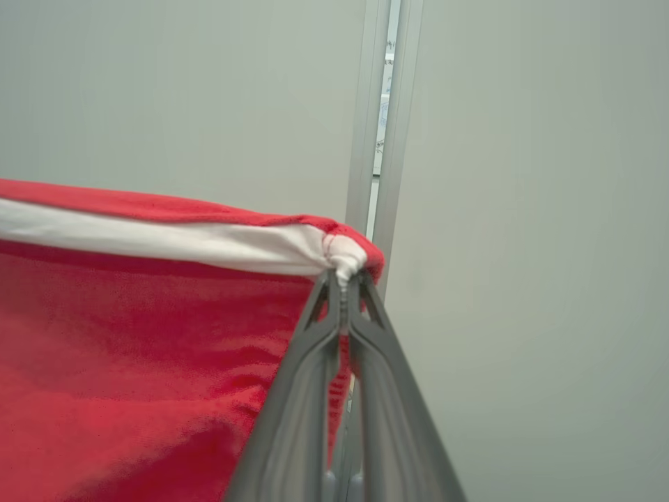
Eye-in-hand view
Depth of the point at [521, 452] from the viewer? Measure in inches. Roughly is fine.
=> Approximately 23in
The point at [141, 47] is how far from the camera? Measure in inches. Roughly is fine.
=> Approximately 24in
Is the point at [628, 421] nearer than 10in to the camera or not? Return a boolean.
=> False
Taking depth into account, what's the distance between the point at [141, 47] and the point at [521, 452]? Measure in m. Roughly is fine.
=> Approximately 0.98m
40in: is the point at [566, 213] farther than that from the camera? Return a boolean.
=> False
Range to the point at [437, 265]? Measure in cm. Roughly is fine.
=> Approximately 57cm
